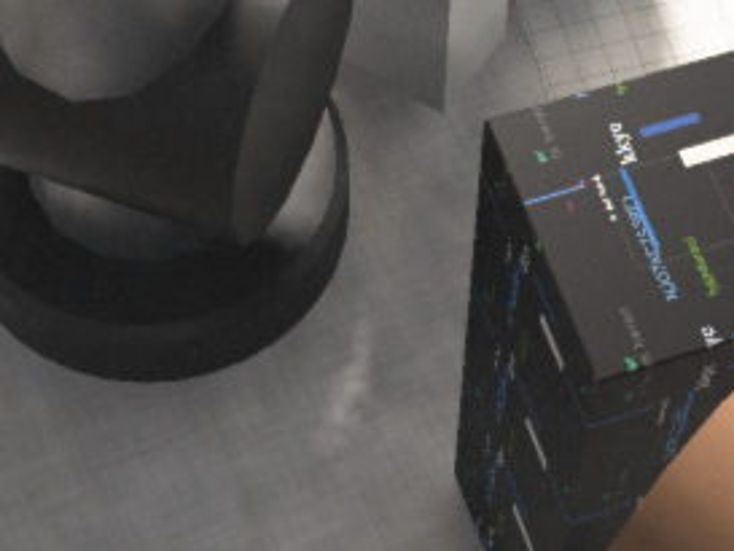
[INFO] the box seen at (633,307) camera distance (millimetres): 555
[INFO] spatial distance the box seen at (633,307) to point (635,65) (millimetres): 290
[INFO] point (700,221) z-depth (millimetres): 565
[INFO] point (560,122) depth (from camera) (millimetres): 578
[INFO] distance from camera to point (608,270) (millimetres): 559
